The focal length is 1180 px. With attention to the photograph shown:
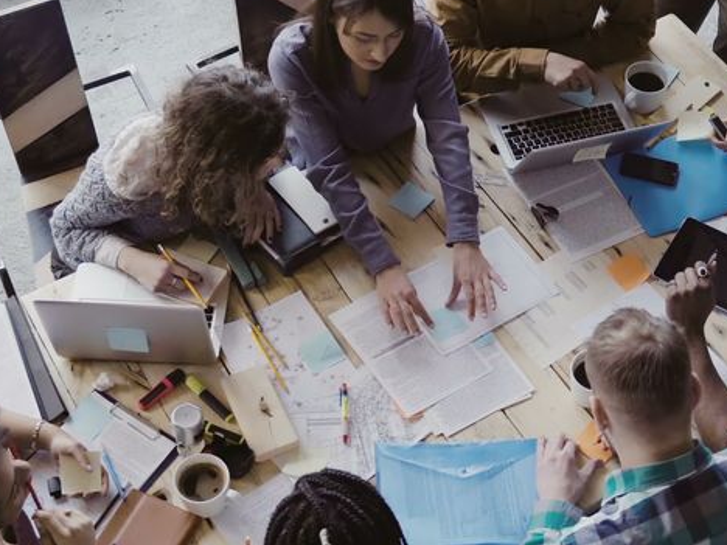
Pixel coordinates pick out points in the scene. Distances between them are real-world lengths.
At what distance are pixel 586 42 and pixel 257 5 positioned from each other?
0.88 m

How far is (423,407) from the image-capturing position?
2414 mm

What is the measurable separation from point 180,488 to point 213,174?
651 mm

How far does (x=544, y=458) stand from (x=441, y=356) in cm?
35

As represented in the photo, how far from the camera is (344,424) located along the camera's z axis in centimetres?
240

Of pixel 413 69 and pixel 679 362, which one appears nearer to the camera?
pixel 679 362

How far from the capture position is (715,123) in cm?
289

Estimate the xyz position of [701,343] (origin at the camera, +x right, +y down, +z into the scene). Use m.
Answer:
(0.70, 0.15, 2.41)

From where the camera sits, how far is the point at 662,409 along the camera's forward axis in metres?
1.93

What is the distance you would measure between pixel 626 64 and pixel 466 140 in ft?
1.83

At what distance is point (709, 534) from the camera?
6.22ft

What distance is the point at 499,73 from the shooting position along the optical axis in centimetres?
291

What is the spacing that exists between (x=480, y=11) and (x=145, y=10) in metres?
1.80

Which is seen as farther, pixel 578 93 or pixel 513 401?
pixel 578 93

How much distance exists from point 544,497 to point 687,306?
509mm

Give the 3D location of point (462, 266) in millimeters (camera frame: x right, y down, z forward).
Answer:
(220, -14, 2604)

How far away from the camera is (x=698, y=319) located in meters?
2.39

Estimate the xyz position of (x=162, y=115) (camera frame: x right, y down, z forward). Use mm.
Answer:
(-421, -331, 2534)

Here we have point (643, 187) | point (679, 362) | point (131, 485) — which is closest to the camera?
point (679, 362)

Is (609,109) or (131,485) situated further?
(609,109)

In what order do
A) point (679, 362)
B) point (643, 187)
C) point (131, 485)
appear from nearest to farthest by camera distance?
1. point (679, 362)
2. point (131, 485)
3. point (643, 187)

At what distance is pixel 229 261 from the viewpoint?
8.69 ft

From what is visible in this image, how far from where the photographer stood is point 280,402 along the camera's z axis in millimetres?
2410
